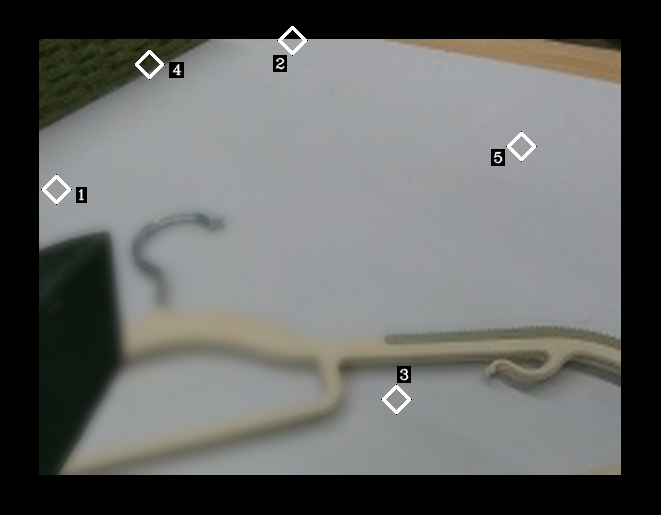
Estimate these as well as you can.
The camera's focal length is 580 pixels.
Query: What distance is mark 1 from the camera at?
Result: Roughly 38.1 cm.
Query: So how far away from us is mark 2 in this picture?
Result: Roughly 52.2 cm.
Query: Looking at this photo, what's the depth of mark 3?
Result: Roughly 23.8 cm.
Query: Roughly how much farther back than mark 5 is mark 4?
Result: Roughly 14.5 cm.
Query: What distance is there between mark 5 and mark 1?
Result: Roughly 30.4 cm.
